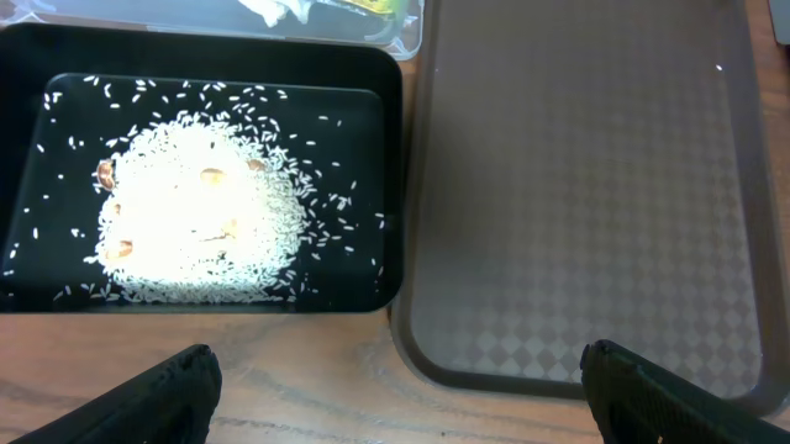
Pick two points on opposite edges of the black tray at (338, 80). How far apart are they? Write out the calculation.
Physical size ≈ 19.0 cm
Opposite edges: (201, 36), (201, 310)
Size in pixels = 310 - 36 = 274 px
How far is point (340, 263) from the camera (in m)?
0.286
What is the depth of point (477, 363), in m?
0.279
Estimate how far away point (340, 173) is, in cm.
30.2
